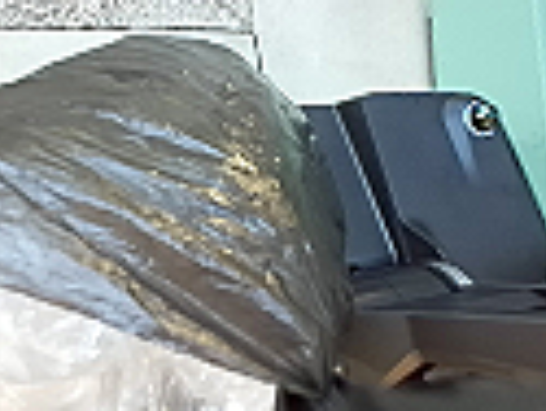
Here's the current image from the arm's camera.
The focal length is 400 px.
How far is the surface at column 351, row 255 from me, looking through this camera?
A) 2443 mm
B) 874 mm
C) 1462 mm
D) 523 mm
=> D
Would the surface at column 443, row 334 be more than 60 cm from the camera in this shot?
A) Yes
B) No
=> B
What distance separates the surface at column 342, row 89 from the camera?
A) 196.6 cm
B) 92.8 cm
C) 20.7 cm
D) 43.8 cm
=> B
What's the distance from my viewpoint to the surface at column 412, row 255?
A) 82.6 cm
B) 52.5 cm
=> B
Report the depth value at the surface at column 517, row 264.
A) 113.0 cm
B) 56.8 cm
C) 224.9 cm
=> B
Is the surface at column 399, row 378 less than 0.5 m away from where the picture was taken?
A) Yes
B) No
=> A
